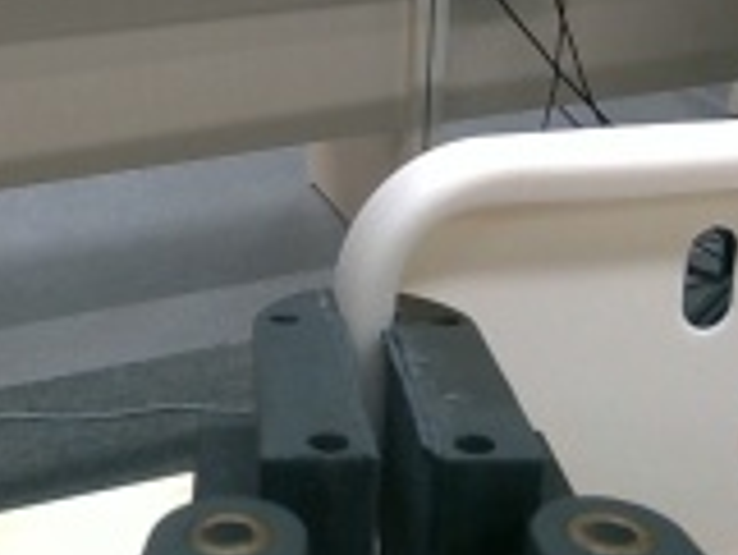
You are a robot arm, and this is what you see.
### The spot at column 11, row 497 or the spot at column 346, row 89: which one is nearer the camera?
the spot at column 11, row 497

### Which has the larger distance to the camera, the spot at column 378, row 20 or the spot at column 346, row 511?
the spot at column 378, row 20

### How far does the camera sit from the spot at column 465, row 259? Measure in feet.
0.4 feet

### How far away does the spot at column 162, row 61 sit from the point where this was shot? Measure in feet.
5.2 feet

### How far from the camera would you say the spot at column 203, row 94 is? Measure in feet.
5.4 feet

